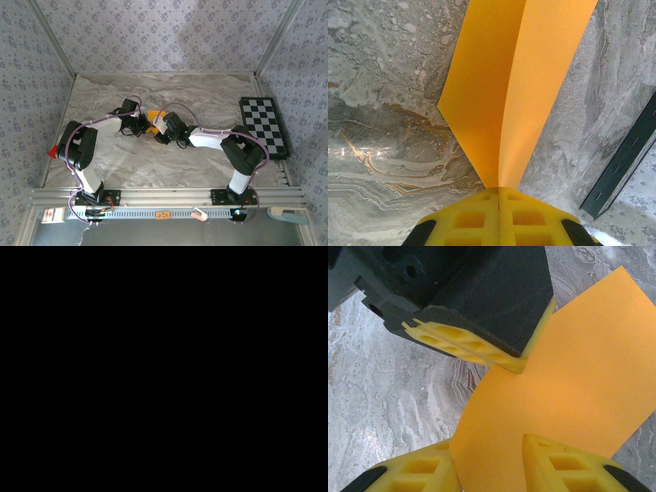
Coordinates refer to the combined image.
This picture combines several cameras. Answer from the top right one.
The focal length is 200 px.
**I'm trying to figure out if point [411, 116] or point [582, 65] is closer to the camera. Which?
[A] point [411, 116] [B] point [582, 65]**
A

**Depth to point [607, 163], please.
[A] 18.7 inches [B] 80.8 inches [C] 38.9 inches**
A

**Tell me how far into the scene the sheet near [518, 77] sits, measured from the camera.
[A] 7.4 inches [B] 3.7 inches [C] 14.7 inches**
B

